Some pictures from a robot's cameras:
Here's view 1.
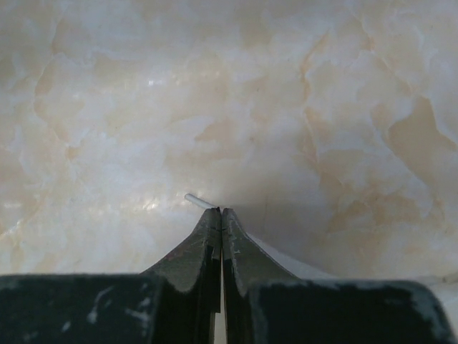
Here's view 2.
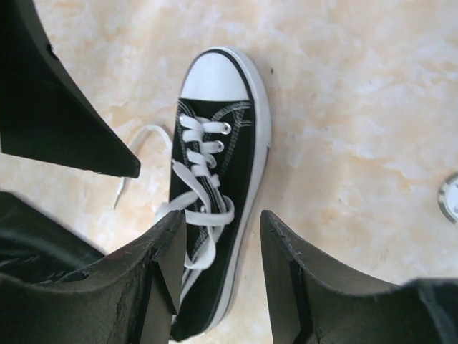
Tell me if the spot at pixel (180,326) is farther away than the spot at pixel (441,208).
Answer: Yes.
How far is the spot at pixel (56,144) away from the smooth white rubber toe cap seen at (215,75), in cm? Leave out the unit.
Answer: 14.4
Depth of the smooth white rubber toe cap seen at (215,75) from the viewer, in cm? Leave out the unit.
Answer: 26.8
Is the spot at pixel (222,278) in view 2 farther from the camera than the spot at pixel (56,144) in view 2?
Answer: Yes.
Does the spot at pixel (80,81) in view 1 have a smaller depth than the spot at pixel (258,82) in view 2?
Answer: Yes.
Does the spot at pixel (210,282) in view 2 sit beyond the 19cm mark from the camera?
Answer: Yes.
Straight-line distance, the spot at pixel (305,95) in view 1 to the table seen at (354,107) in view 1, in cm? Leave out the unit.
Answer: 2.5
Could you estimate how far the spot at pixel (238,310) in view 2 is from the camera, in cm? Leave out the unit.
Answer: 27.1
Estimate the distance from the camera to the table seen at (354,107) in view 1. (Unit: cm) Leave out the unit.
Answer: 15.3
